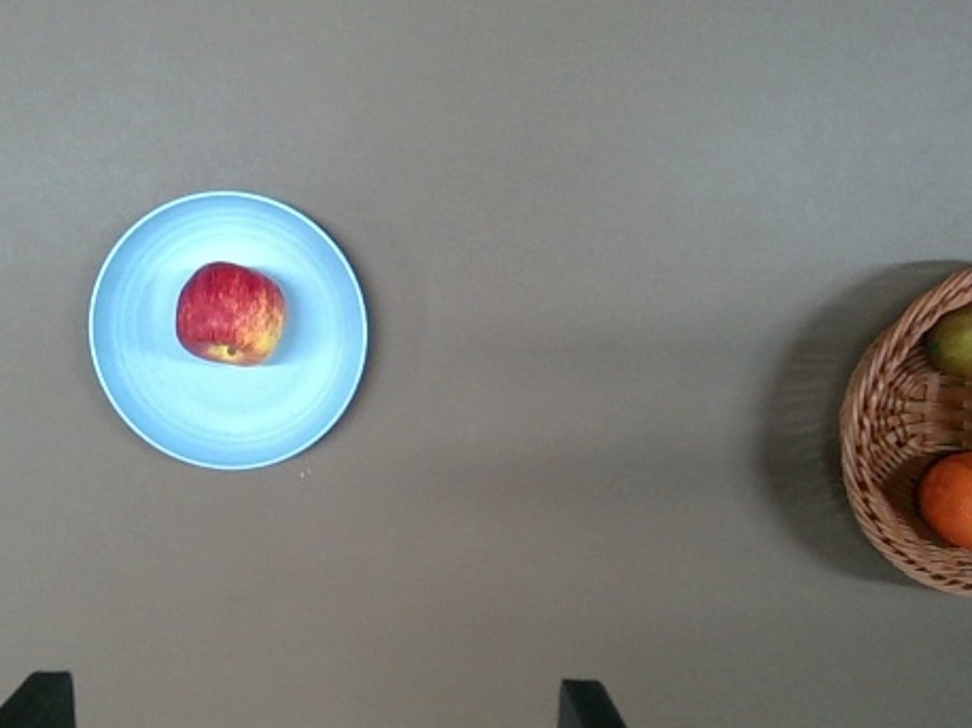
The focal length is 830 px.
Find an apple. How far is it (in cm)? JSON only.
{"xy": [232, 306], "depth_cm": 52.5}
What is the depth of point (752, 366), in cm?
61.3
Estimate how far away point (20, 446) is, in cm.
62.8
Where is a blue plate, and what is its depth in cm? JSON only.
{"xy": [215, 417], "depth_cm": 61.2}
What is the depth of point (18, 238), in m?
0.597
